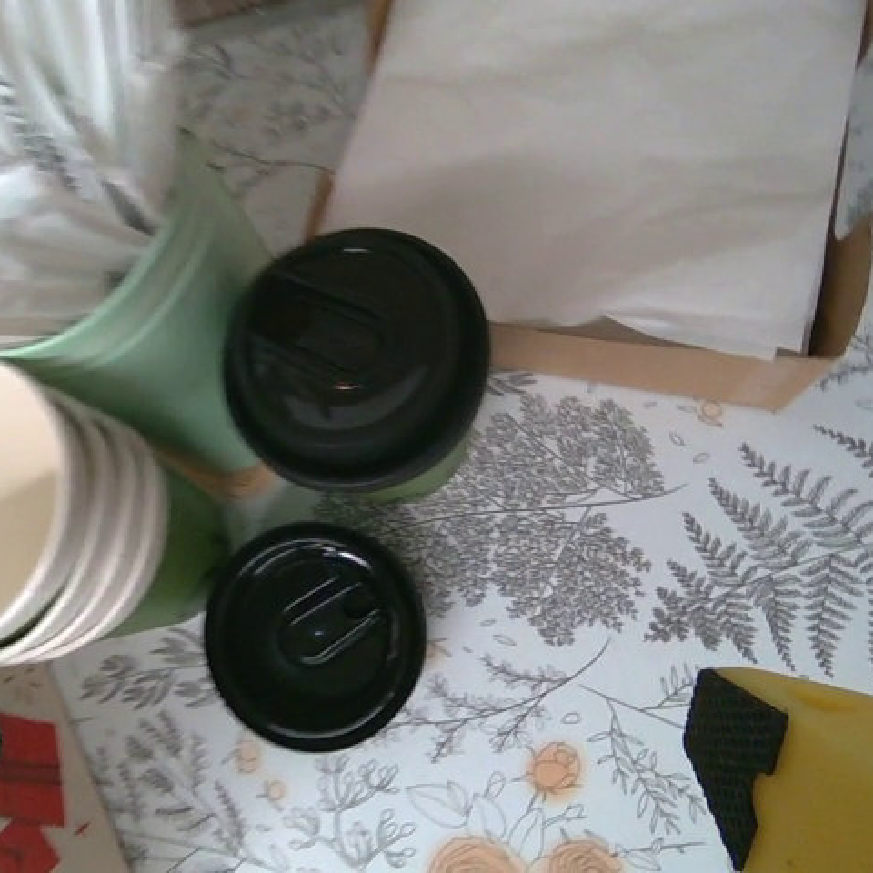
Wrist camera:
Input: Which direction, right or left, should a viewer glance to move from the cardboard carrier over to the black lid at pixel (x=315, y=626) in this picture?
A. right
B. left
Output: B.
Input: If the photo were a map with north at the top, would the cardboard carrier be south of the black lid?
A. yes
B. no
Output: B.
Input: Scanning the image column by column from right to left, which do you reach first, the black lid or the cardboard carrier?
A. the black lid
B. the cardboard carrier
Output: B.
